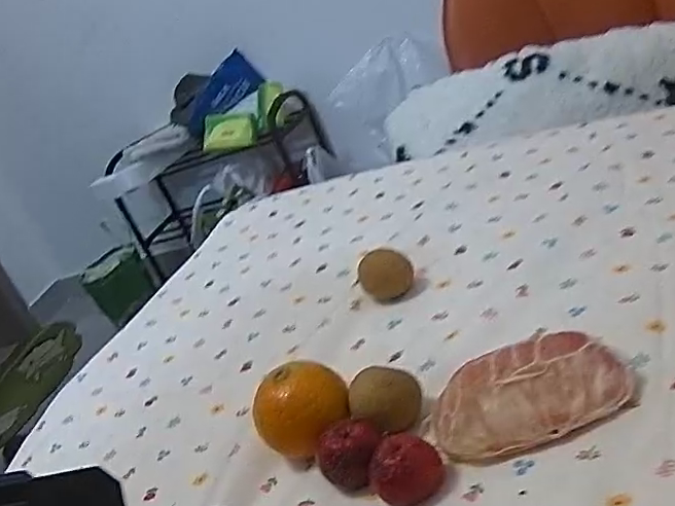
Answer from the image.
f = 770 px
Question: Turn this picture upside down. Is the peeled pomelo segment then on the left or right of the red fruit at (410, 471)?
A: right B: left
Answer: B

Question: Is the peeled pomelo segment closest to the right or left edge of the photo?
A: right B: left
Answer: A

